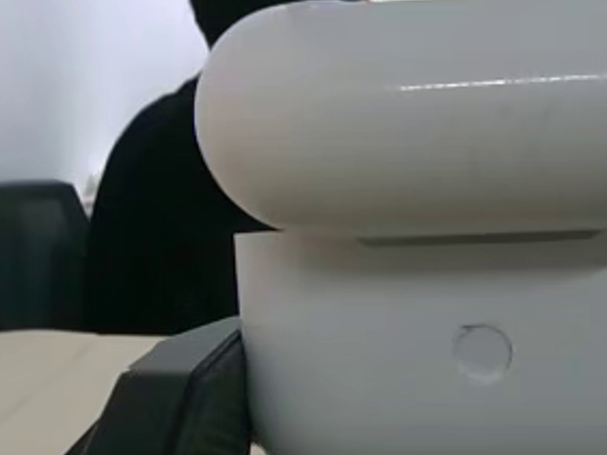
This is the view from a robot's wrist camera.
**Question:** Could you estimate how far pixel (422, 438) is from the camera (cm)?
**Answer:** Looks like 8.6 centimetres.

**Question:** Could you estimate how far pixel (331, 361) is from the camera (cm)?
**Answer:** Looks like 8.8 centimetres.

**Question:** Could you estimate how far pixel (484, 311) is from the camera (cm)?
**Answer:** Looks like 8.5 centimetres.

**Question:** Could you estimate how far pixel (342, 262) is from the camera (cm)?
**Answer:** Looks like 8.8 centimetres.

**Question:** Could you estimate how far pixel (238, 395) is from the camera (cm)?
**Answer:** Looks like 9.2 centimetres.

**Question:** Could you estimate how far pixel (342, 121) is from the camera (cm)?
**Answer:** Looks like 7.8 centimetres.

